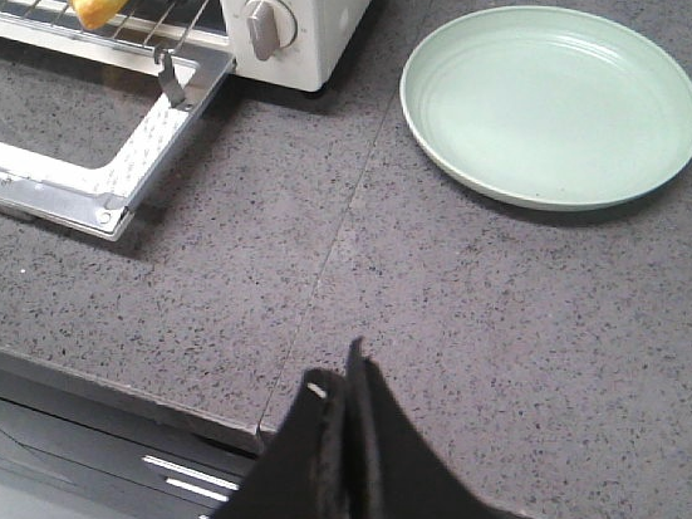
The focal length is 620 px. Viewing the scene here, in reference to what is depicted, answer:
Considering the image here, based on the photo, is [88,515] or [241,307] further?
[88,515]

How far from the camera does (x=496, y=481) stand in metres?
0.308

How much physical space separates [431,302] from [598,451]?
114 mm

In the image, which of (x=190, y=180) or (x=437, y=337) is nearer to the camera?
(x=437, y=337)

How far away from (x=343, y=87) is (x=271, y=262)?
0.542ft

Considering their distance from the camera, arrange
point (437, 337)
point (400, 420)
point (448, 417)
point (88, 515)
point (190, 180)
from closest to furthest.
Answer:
1. point (400, 420)
2. point (448, 417)
3. point (437, 337)
4. point (190, 180)
5. point (88, 515)

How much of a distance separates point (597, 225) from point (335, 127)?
188mm

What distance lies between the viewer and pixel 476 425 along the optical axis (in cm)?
32.3

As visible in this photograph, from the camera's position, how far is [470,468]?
311 mm

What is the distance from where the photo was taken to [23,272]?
1.244ft

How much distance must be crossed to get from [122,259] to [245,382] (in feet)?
0.384

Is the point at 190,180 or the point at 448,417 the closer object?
the point at 448,417

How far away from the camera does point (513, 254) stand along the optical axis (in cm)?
38.1

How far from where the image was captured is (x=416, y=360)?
1.129 feet

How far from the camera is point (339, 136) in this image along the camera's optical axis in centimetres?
44.0

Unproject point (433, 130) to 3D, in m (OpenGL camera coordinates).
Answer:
(0.062, 0.091, -0.433)

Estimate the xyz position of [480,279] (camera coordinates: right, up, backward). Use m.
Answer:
(0.080, -0.012, -0.372)

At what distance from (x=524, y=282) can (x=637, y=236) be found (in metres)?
0.080

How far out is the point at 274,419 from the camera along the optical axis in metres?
0.326

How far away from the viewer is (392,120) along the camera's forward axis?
17.65 inches

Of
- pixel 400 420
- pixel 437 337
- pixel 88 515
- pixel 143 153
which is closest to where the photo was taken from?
pixel 400 420

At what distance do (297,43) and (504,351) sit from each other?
0.748 ft

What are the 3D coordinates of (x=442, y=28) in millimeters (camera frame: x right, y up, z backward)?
(72, 172, -461)
